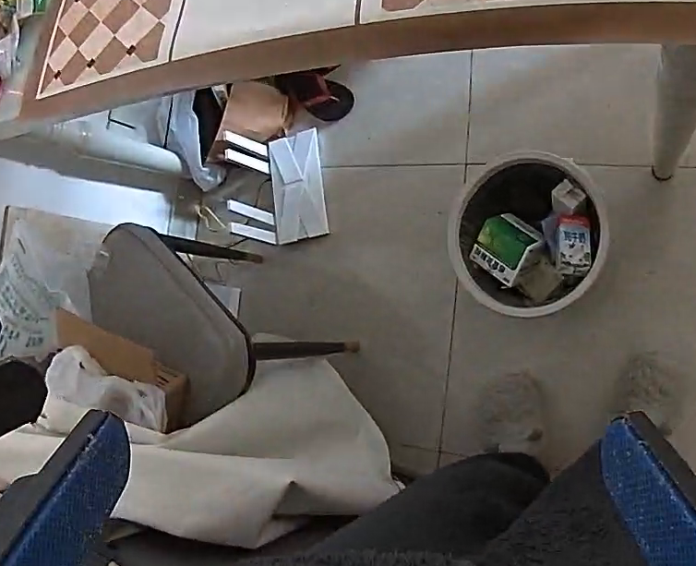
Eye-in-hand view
Between the point at (666, 388) and the point at (300, 327), the more distant from the lens is the point at (300, 327).
Relative to the camera, the point at (227, 451) sits at a depth of 79.3 cm.
The point at (473, 414) is at a depth of 108.4 cm.
Relative to the camera, the point at (566, 23) sits at a depth of 36.8 cm.
The point at (438, 303) sits 113.7 cm from the camera.
From the lens, the point at (30, 456) is about 64.8 cm away.
